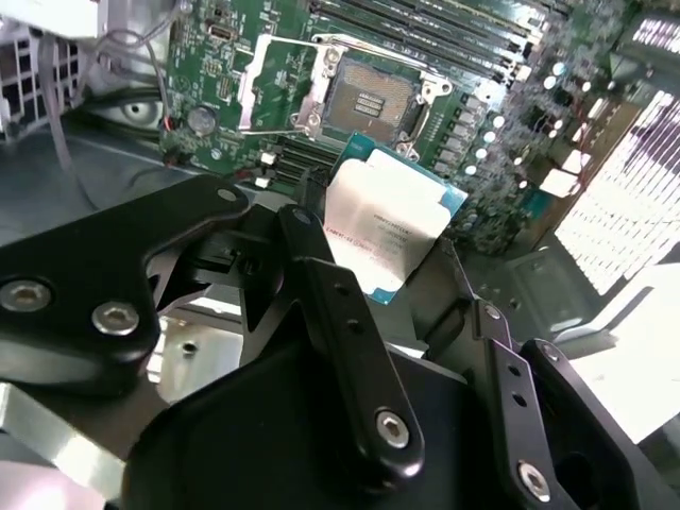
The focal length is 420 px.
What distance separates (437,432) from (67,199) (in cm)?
24.7

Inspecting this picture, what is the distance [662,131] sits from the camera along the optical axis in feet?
0.825

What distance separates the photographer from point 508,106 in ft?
0.996

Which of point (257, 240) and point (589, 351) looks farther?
point (589, 351)

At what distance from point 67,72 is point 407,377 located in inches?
12.30

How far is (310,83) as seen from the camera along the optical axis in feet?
0.973

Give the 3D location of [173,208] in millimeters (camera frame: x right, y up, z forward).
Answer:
(-36, 9, 92)

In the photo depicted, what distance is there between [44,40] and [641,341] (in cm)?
36.5

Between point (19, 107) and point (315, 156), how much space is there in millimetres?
184

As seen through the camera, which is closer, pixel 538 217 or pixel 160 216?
pixel 160 216

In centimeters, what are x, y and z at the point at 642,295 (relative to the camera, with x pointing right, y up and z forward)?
(17.1, -2.5, 23.4)

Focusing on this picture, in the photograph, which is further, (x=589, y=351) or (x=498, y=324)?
(x=589, y=351)

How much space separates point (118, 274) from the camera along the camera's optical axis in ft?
0.233

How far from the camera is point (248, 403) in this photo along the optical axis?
65 mm

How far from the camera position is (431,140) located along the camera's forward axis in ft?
1.048

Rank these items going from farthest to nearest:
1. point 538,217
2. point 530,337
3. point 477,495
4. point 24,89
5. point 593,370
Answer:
1. point 538,217
2. point 530,337
3. point 593,370
4. point 24,89
5. point 477,495

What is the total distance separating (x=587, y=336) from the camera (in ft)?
0.815

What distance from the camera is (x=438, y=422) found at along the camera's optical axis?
0.261ft

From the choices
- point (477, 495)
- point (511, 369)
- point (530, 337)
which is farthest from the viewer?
point (530, 337)

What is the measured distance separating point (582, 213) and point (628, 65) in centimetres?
10.0

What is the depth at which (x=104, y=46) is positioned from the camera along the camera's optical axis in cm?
28.3

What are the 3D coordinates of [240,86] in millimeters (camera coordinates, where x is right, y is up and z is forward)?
(-68, 114, 290)

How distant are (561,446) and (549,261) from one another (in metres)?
0.230
